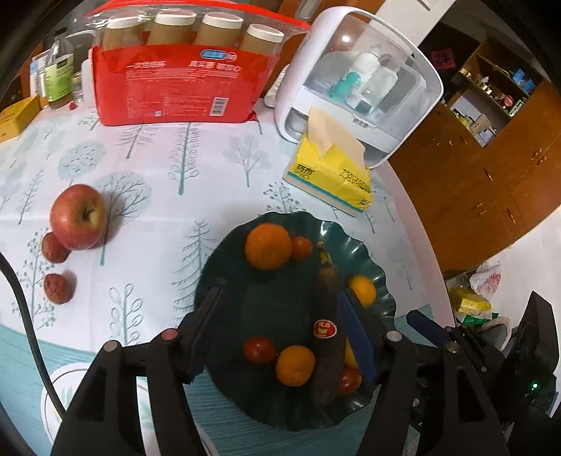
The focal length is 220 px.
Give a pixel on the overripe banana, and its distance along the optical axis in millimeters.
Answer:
(327,316), 195 millimeters

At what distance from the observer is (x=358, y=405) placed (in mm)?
166

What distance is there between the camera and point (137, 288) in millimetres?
170

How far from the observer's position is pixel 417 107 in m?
0.29

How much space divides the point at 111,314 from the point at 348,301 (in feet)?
0.66

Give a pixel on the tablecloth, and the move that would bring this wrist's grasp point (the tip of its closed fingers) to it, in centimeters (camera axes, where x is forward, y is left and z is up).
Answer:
(157, 168), offset (10.9, 15.8, 12.5)

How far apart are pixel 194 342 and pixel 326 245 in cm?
21.7

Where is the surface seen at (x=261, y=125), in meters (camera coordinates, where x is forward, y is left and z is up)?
(0.371, 0.035, 0.215)

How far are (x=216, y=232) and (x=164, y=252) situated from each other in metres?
0.06

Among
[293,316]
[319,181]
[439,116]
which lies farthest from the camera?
[439,116]

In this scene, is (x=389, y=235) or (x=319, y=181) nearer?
(x=319, y=181)

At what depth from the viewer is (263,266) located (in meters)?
0.21

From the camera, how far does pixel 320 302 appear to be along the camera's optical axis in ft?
0.68

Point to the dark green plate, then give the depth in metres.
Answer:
(227,253), 0.202 metres

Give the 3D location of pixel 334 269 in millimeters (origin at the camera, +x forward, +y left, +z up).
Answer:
(215, -57, -32)

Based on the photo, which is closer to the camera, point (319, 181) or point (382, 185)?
point (319, 181)

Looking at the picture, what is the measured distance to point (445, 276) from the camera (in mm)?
1303

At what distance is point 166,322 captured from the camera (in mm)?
168

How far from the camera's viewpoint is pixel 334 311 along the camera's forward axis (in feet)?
0.64

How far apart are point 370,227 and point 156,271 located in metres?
0.32
